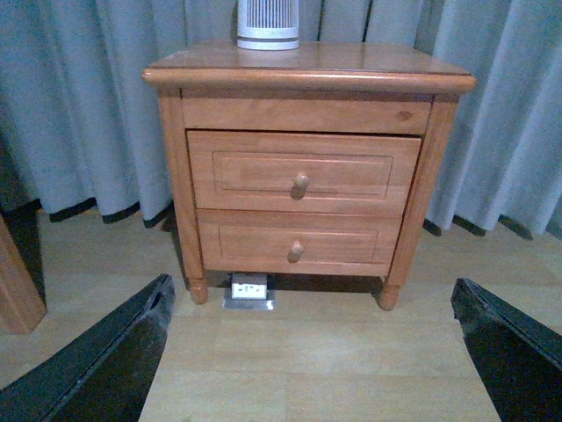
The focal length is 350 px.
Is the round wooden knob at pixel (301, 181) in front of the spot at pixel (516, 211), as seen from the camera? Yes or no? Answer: Yes.
